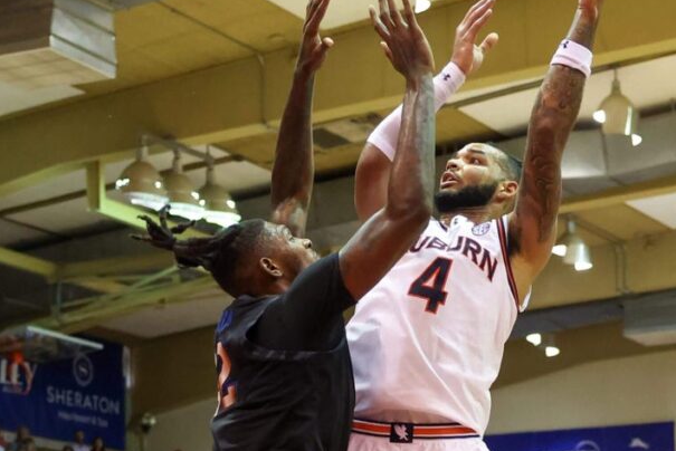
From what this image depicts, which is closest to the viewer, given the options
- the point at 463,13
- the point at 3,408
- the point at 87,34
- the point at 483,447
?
the point at 483,447

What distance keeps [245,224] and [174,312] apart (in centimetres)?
2187

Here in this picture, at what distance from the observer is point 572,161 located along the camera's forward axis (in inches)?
685

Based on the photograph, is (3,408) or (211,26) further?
(3,408)

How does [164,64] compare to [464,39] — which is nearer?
[464,39]

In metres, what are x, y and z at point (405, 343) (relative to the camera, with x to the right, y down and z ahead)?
(0.21, 0.37, 5.02)

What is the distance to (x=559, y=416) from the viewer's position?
26704 mm

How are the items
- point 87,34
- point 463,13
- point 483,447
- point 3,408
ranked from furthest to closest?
1. point 3,408
2. point 463,13
3. point 87,34
4. point 483,447

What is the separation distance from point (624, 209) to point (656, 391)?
6128 mm

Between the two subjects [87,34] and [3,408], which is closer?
[87,34]

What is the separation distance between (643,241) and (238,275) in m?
18.5

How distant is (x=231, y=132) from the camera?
15.6 meters

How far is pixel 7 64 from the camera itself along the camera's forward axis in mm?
12222

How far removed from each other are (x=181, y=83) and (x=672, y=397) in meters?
12.9

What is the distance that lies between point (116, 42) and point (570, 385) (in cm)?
1391

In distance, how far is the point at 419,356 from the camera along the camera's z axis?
16.4ft

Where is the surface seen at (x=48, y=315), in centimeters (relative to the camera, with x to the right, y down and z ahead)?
(-398, 124, 2202)

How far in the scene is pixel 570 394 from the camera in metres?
26.9

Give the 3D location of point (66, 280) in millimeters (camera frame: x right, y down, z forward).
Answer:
(-3649, 743, 21503)

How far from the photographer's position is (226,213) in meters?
16.3

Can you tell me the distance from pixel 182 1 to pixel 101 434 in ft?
48.7

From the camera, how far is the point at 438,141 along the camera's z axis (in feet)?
59.4

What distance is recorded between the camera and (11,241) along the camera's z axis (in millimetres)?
22112
